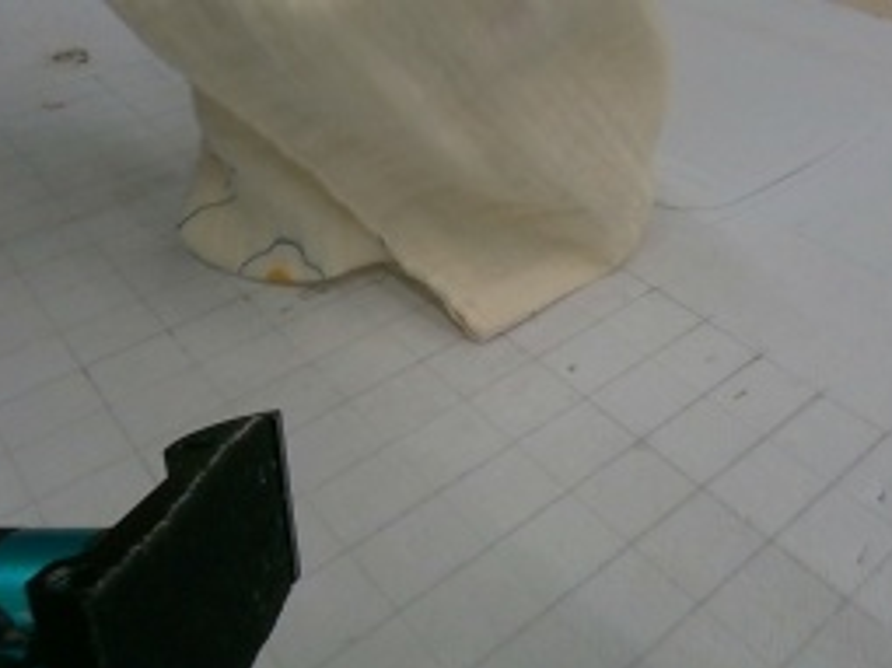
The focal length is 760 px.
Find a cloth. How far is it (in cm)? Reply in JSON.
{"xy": [432, 131], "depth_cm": 19.2}
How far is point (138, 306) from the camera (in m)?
0.22
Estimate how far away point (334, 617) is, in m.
0.15
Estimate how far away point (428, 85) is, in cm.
18.6
